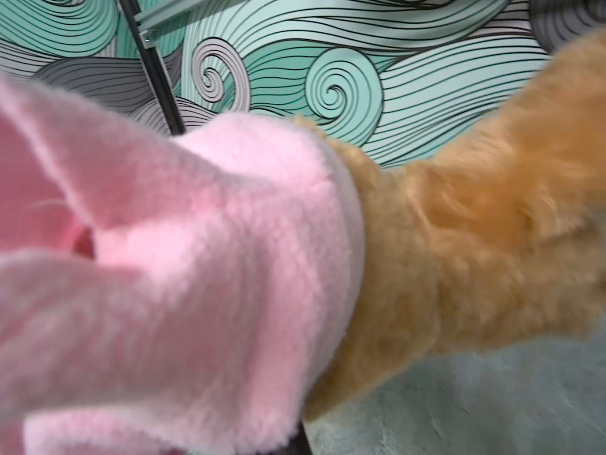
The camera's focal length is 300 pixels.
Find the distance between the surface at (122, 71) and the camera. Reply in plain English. Somewhere near 0.631m.
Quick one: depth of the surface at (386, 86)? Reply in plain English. Maybe 0.479m.
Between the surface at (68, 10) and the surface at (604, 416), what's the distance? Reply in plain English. That's roughly 0.912m.
